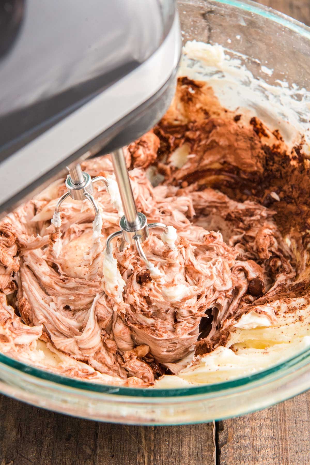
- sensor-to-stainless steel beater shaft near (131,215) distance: 42.4 cm.
